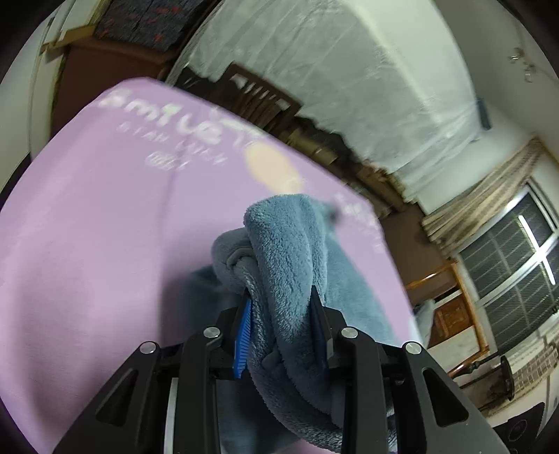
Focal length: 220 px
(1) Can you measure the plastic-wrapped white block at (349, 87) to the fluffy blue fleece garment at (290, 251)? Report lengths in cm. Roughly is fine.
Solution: 111 centimetres
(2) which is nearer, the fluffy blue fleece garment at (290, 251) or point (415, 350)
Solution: point (415, 350)
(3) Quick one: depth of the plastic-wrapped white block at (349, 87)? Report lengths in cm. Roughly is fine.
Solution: 84 centimetres
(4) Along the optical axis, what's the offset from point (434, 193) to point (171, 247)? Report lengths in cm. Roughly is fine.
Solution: -126 centimetres
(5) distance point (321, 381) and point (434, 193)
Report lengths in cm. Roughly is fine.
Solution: 194 centimetres
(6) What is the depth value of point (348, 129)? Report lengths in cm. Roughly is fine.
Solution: 106 centimetres
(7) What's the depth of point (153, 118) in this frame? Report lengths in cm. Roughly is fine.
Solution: 27 centimetres
